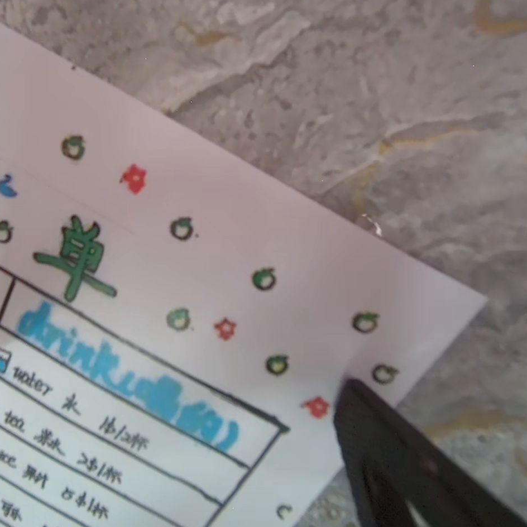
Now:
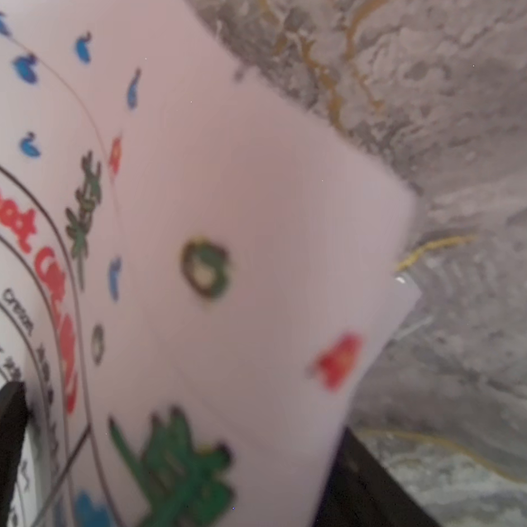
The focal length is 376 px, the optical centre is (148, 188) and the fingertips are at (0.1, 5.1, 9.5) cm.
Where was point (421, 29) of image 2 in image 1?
out of view
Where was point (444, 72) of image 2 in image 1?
[60, 13]
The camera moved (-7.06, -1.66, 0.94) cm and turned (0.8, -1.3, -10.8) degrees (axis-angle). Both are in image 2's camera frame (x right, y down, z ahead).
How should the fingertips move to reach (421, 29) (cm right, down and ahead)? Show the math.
Same point in image 1: out of view, so can't triangulate
Depth ≈ 7.5 cm
Right of the camera ≈ 5.5 cm
Down from the camera ≈ -3.0 cm
From the fingertips = (right, down, depth) - fingertips = (5.5, -3.0, 7.5) - (0.1, 5.1, 9.5) = (5.4, -8.1, -2.0) cm
Between the fingers? no
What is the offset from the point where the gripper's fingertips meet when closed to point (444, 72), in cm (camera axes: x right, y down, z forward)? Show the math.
Same point in image 1: (60, 13)
Lens distortion: small
Without the rotation = (60, 13) rotated by (-0.8, 1.3, 10.8) degrees = (103, 8)
Shift in x = 103 - 444 = -341 px
Pixels from centre = 103 - 148 = -45 px
Depth = (focal length · move right - pixels from centre · move ahead) / shift = (376 · (-7.06) - (-45) · 0.94) / (-341) = (-2654.56 - (-42.3)) / (-341) = -2612.26 / (-341) = 7.7 cm
Right of the camera ≈ 6.0 cm
Down from the camera ≈ -2.2 cm
From the fingertips = (right, down, depth) - fingertips = (6.0, -2.2, 7.7) - (0.1, 5.1, 9.5) = (5.9, -7.3, -1.8) cm
Between the fingers? no
